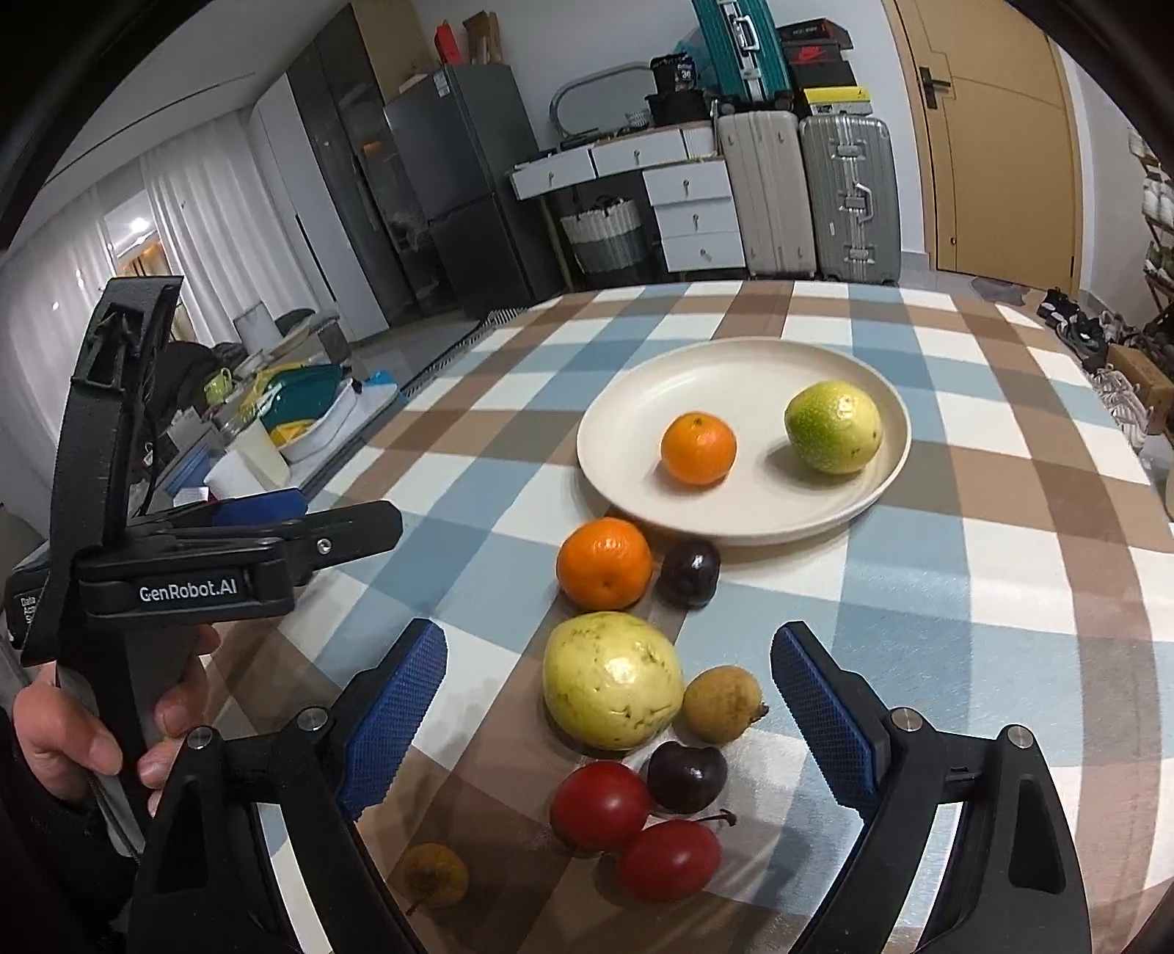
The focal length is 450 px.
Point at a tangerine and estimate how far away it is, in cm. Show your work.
Pixel: (698, 448)
Endpoints: (678, 484), (716, 416)
Size in pixels = √((716 - 678)² + (484 - 416)²) = 78 px
True size ≈ 4.1 cm
Depth = focal length · true size / size in pixels = 450 · 4.1 / 78 = 23.7 cm
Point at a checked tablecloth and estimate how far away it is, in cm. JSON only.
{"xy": [976, 587], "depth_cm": 15.5}
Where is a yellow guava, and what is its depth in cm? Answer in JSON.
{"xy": [613, 678], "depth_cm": 13.4}
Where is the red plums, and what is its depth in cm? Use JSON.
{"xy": [599, 803], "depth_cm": 11.9}
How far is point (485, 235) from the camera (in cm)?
185.0
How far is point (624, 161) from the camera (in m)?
1.416
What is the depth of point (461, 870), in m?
0.116
